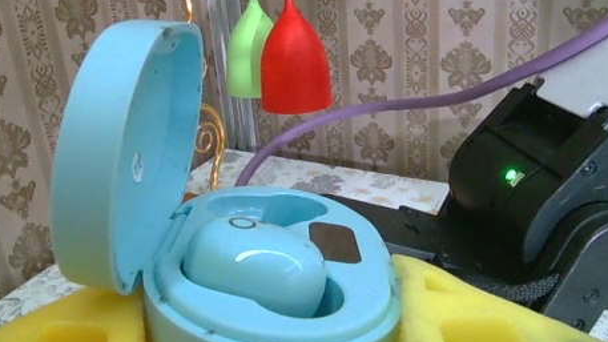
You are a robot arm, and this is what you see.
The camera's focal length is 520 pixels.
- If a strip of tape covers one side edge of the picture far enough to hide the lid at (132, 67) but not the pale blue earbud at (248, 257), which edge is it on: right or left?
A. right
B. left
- B
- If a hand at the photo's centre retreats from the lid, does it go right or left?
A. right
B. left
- A
